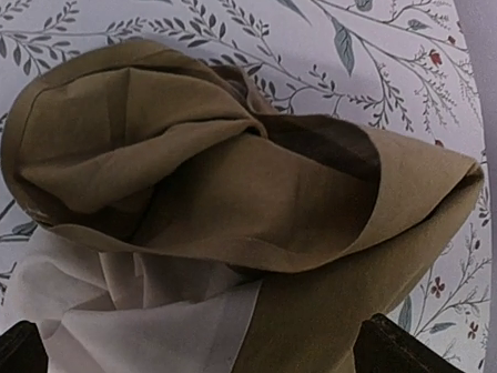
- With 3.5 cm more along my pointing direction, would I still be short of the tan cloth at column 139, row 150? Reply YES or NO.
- YES
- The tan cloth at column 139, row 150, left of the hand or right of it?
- Left
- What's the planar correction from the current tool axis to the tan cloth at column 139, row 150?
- 2.1 cm left, 3.2 cm up
